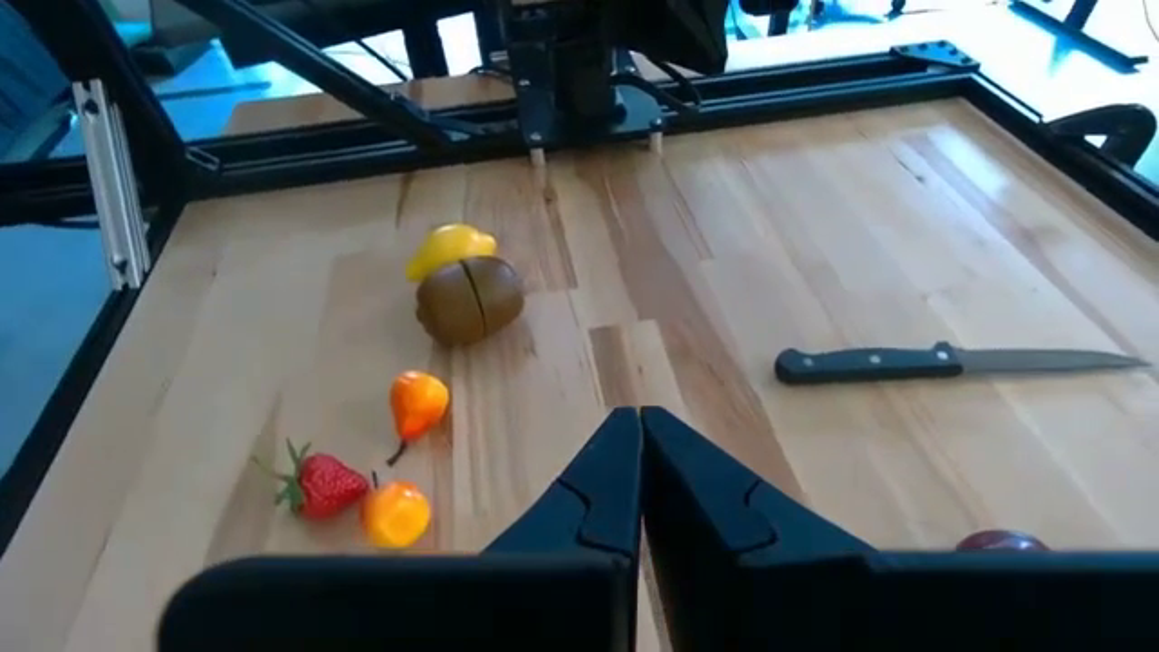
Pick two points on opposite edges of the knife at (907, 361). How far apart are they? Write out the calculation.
Physical span: about 20.6 cm
Endpoints: (775, 367), (1117, 354)
Span in pixels = sqrt((1117 - 775)^2 + (367 - 354)^2) = 342 px
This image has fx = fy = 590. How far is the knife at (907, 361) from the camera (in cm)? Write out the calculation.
Distance from the camera = focal length * physical span / span in pixels = 590 * 20.6 / 342 = 35.5 cm
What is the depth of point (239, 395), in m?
0.356
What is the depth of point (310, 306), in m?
0.407
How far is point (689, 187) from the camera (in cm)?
48.2
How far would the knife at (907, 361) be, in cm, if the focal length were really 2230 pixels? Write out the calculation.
Distance from the camera = focal length * physical span / span in pixels = 2230 * 20.6 / 342 = 134.3 cm
